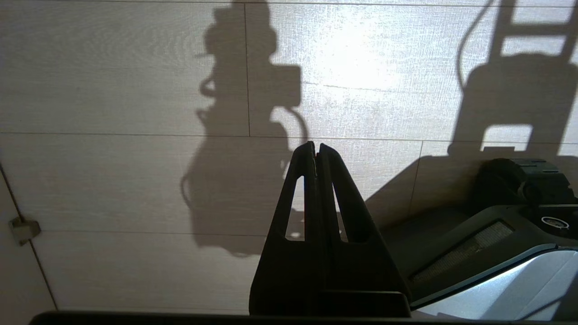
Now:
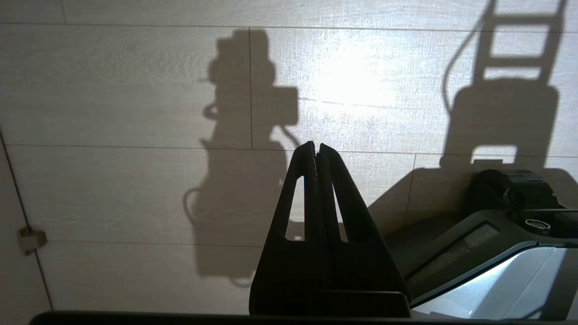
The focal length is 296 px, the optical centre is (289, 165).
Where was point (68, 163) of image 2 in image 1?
[57, 151]
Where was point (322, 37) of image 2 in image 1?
[324, 14]
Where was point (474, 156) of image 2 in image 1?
[484, 143]
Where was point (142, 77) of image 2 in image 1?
[129, 59]
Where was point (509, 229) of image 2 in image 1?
[524, 228]
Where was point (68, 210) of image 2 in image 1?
[61, 199]
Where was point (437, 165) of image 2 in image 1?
[445, 153]
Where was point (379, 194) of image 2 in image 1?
[382, 182]
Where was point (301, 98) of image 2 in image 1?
[302, 82]
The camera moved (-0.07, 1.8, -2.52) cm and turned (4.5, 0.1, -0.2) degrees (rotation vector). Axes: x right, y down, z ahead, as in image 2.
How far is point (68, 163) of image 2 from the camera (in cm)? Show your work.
In image 1: (57, 151)
Lens distortion: small
Corrected for the turn = (57, 151) rotated by (-4.5, -0.1, 0.2) degrees = (56, 173)
Parallax in x = 56 - 68 = -12 px
Pixels from centre = 56 - 289 = -233 px
Depth = (focal length * move right - pixels from centre * move ahead) / parallax = (296 * (-0.07) - (-233) * (-2.52)) / (-12) = (-20.72 - 587.16) / (-12) = -607.88 / (-12) = 50.7 cm
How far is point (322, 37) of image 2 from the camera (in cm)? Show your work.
In image 1: (324, 14)
Lens distortion: small
Corrected for the turn = (324, 14) rotated by (-4.5, -0.1, 0.2) degrees = (323, 42)
Parallax in y = 42 - 37 = 5 px, too small to triangulate
Depth by eye ~ 43.9 cm
